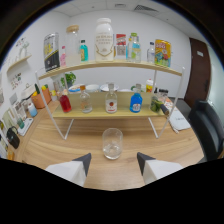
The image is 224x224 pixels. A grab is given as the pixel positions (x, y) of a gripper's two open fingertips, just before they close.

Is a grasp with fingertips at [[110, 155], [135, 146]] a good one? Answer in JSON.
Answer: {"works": false, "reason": "misses"}

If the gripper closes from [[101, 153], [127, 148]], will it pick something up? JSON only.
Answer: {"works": false, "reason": "slips"}

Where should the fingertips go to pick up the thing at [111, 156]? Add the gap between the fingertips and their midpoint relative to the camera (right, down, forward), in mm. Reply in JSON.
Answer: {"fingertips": [[99, 141], [125, 140]], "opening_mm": 83, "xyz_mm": [1, 92, 272]}

